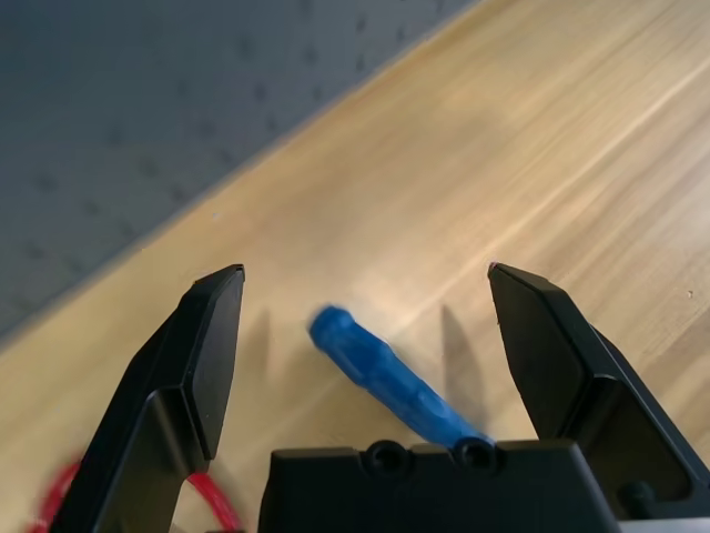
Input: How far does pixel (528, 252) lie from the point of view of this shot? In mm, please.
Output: 179
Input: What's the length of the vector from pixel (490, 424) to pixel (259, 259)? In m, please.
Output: 0.11
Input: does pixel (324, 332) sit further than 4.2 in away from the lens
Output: Yes
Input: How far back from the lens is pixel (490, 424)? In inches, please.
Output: 7
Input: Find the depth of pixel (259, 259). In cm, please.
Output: 19
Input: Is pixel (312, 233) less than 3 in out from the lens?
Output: No
